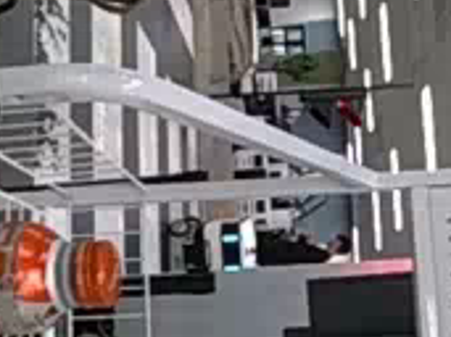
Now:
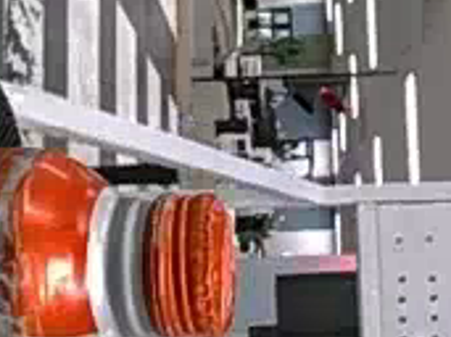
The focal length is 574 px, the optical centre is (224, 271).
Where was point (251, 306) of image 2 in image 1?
[280, 313]
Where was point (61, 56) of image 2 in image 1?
hidden
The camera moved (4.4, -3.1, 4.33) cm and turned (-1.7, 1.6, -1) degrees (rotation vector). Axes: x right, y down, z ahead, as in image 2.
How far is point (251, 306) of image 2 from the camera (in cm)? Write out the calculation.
Same point in image 1: (280, 313)
Lens distortion: small
Without the rotation = (280, 313) rotated by (1.7, -1.6, 1) degrees = (263, 297)
Parallax in x = 263 − 251 = 12 px
Pixels from centre = 263 − 224 = 39 px
Depth = (focal length × move right − pixels from centre × move ahead) ÷ parallax = (574 × 4.4 − 39 × 4.33) ÷ 12 = (2525.6 − 168.87) ÷ 12 = 2356.73 ÷ 12 = 196.4 cm
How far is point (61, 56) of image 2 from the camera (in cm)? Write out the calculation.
Same point in image 1: hidden, so can't triangulate
Depth ≈ 305.0 cm
